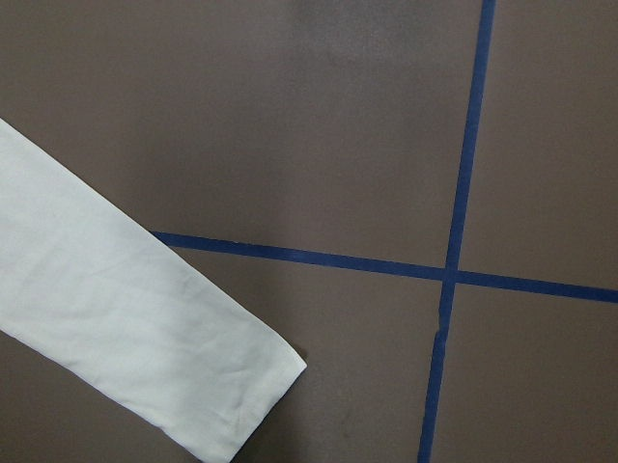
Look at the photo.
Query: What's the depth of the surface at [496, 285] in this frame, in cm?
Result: 35.4 centimetres
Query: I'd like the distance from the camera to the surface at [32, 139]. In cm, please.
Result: 35.6 centimetres
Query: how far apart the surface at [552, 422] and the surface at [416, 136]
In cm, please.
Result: 25.5 centimetres
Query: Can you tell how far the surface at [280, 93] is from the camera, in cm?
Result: 35.2 centimetres
